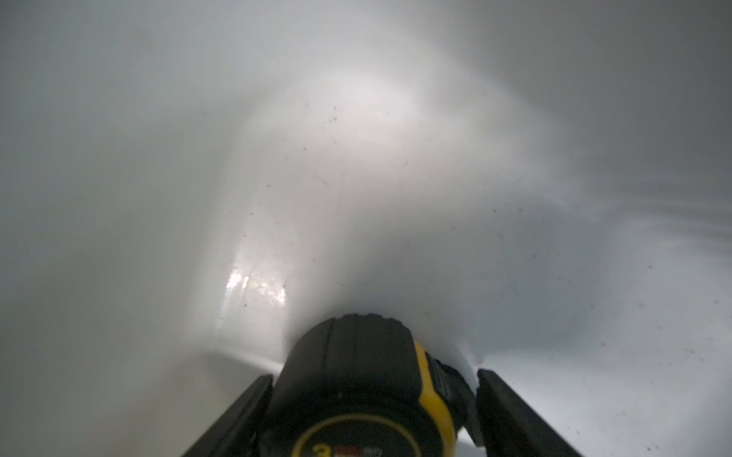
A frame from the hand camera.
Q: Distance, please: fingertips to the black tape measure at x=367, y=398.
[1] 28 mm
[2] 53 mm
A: [1]
